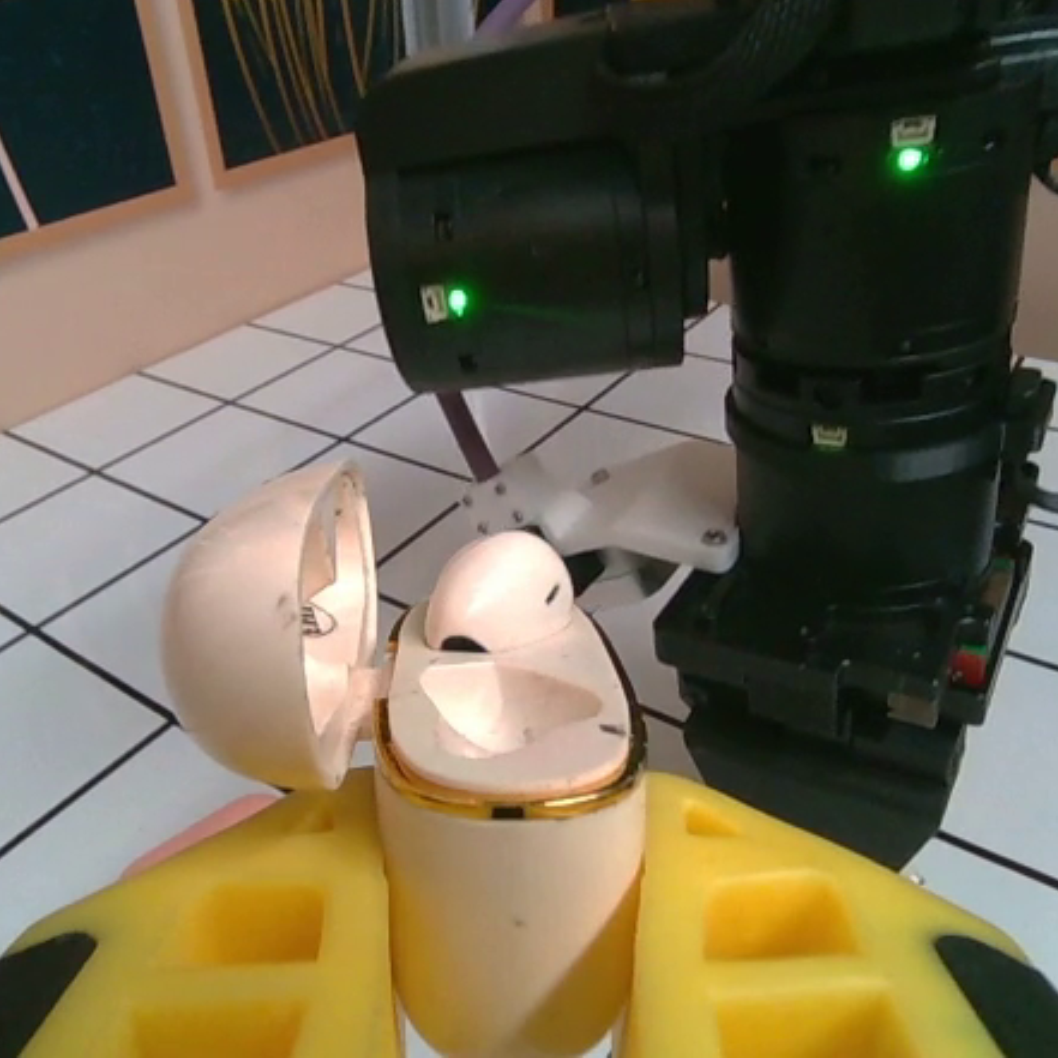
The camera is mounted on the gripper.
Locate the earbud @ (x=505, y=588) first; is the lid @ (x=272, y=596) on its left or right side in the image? Left
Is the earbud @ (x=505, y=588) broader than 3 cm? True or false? False
